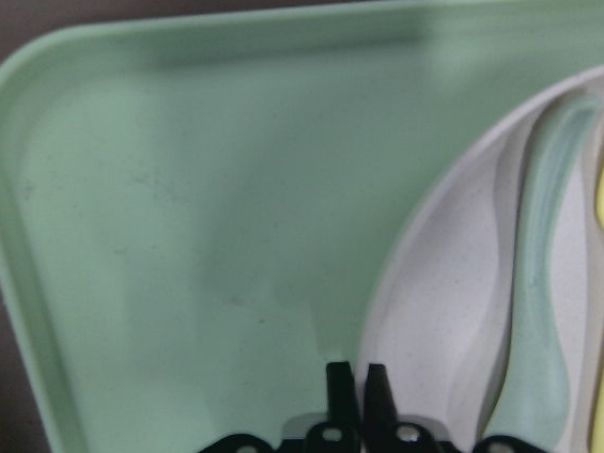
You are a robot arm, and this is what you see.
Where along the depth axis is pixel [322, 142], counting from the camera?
Around 6.7 inches.
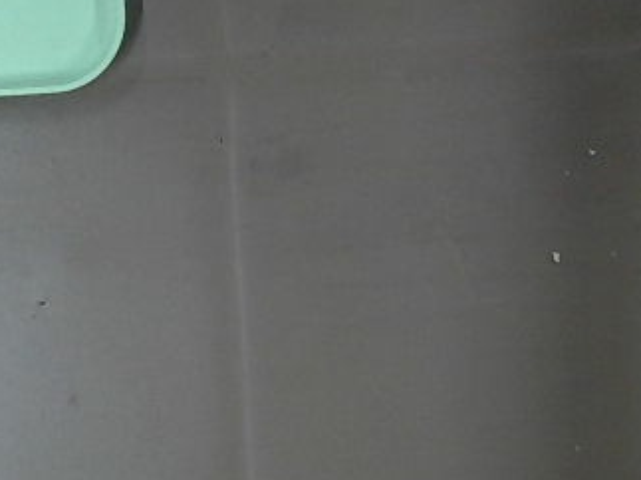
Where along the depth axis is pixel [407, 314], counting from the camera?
Around 18.2 inches.
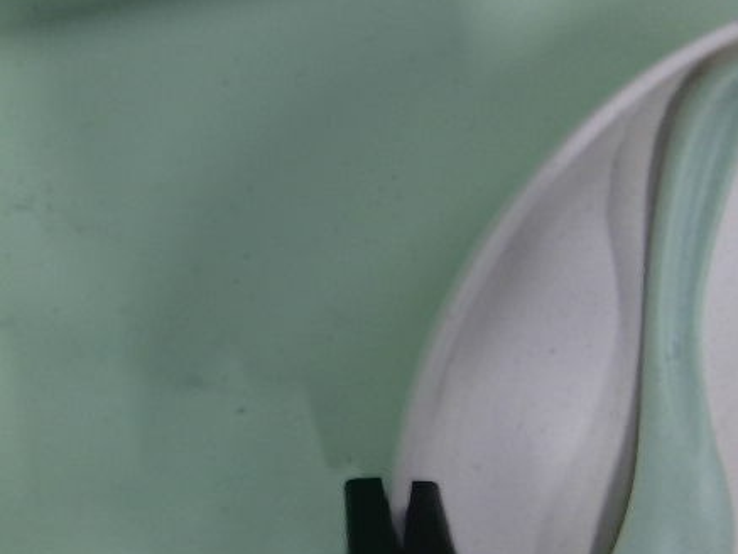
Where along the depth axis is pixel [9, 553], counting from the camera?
Around 6.2 inches.
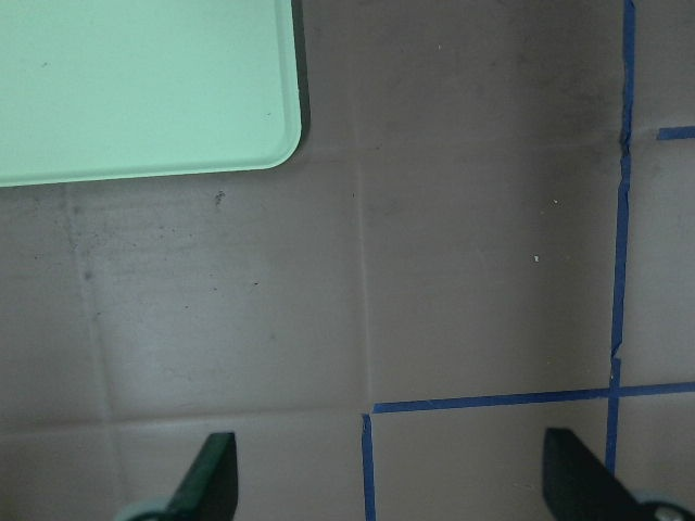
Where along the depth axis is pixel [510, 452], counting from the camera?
Around 19.3 inches.
